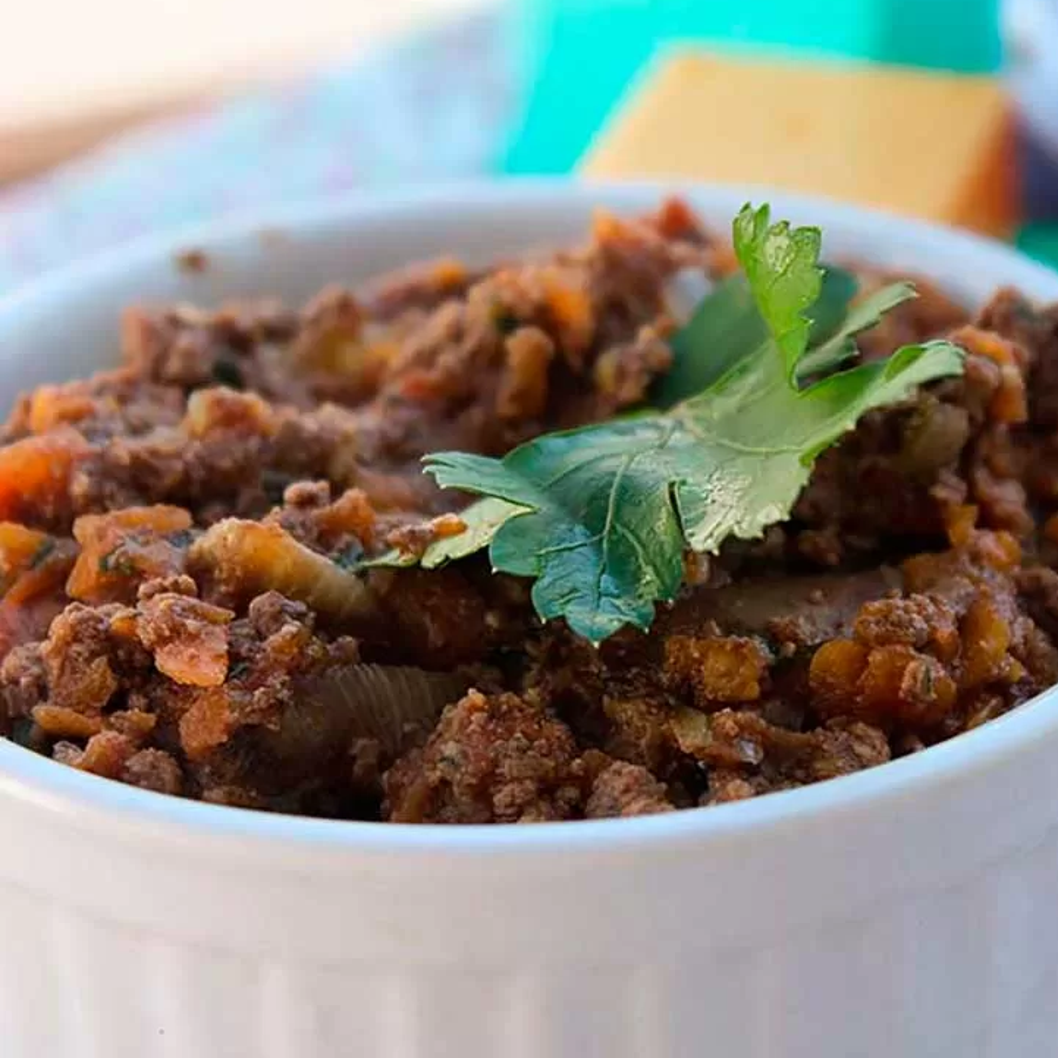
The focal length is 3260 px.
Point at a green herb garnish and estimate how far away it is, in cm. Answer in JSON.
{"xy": [696, 445], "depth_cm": 21.9}
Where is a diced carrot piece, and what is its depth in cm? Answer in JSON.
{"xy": [125, 549], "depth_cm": 21.3}
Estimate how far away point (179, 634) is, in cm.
20.6
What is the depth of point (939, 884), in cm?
20.4
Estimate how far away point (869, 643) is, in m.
0.209
